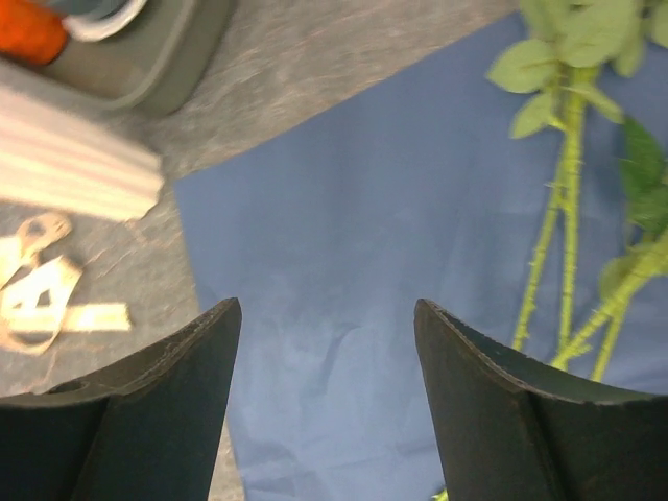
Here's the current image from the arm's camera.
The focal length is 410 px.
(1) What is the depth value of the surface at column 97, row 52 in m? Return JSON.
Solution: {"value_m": 0.464}
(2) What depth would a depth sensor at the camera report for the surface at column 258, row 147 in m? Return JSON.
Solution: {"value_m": 0.370}
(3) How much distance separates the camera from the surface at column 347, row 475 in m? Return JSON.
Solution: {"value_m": 0.310}
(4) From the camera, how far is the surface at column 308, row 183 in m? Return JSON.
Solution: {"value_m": 0.347}
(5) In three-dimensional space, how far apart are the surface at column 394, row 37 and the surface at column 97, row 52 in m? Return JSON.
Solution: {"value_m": 0.351}
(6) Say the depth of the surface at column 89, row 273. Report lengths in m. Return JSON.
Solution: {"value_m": 0.441}
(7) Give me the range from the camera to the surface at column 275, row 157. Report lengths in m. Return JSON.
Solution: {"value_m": 0.363}
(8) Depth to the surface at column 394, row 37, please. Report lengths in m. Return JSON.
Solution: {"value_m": 0.330}
